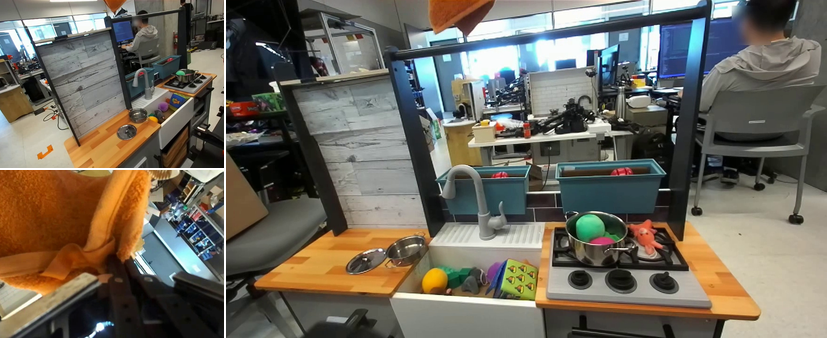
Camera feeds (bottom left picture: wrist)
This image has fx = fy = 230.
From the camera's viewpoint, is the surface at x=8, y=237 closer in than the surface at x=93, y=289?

no

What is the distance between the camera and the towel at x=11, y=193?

17.7 cm

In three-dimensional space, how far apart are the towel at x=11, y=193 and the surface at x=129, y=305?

13.8 cm

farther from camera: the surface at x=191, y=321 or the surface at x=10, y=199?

the surface at x=10, y=199

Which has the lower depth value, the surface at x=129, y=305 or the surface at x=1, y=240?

the surface at x=129, y=305

